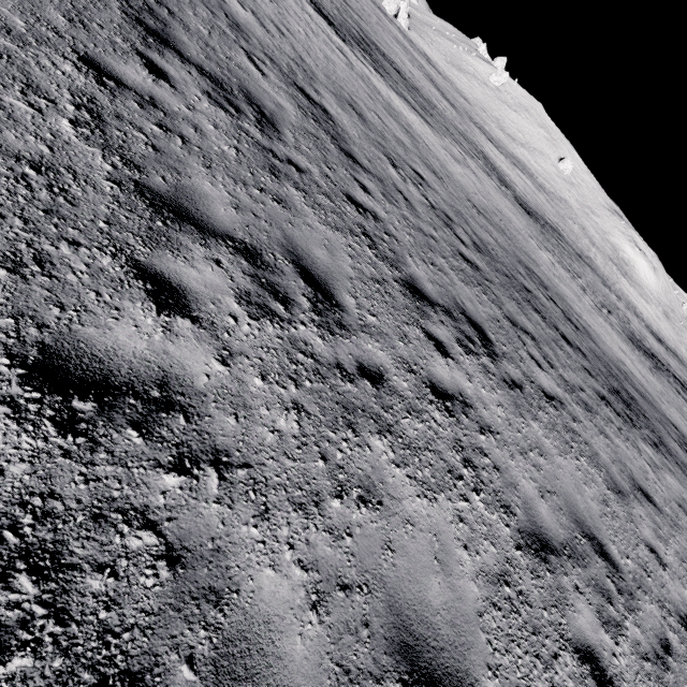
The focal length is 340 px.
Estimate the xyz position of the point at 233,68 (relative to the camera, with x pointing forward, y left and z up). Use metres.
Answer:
(6.70, 2.15, 5.37)

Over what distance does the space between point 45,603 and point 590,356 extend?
15.0m

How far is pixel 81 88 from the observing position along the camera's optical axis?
12.1ft

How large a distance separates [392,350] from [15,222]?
153 inches

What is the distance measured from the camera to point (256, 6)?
34.1 feet

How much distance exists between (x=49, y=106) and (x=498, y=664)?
654 cm

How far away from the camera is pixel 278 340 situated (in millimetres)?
3486

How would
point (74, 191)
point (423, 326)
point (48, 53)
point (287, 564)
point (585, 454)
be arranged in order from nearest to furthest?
point (287, 564)
point (74, 191)
point (48, 53)
point (423, 326)
point (585, 454)

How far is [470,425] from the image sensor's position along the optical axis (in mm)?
4879

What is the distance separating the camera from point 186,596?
1943 mm

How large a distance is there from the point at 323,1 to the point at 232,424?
29.0 metres

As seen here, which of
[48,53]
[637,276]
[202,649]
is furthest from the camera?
[637,276]

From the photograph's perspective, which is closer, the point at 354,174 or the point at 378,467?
the point at 378,467

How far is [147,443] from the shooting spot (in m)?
2.24

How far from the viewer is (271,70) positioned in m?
8.02

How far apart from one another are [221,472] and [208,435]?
287mm

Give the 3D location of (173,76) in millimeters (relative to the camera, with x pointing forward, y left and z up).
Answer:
(5066, 2509, 3934)

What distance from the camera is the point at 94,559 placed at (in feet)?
5.88

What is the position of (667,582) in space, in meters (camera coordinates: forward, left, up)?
(6.05, -5.70, -4.20)

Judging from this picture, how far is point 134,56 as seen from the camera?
185 inches

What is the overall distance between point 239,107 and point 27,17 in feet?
9.09

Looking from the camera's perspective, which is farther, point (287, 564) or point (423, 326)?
point (423, 326)
